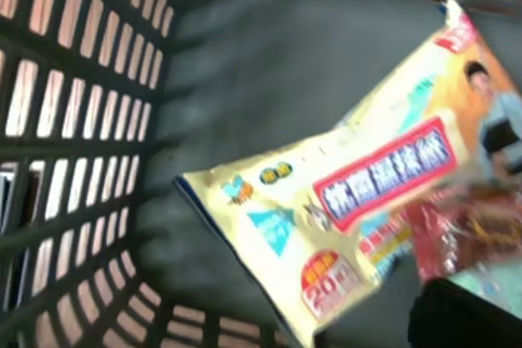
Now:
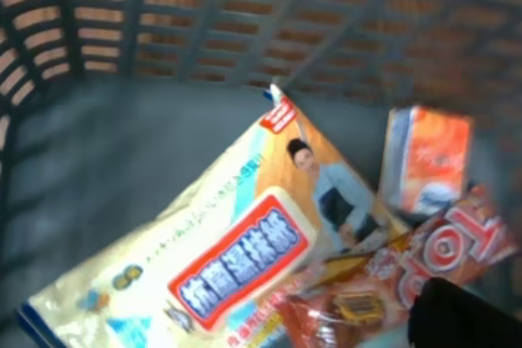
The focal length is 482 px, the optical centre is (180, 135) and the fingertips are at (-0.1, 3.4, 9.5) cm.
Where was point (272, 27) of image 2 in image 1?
out of view
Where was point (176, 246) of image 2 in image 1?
[333, 151]
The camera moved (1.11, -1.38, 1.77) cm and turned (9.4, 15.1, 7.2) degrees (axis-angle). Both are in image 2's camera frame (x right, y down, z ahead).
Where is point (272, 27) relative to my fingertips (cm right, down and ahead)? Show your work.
Match in image 1: out of view, so can't triangulate
Estimated depth ≈ 24.8 cm
Right of the camera = (x - centre x) · depth / focal length = (272 - 180) · 24.8 / 482 = 4.7 cm
Down from the camera = (y - centre y) · depth / focal length = (27 - 135) · 24.8 / 482 = -5.6 cm
From the fingertips = (right, down, depth) - fingertips = (4.7, -5.6, 24.8) - (-0.1, 3.4, 9.5) = (4.8, -9.0, 15.3) cm
Would the fingertips close on that exact spot? no
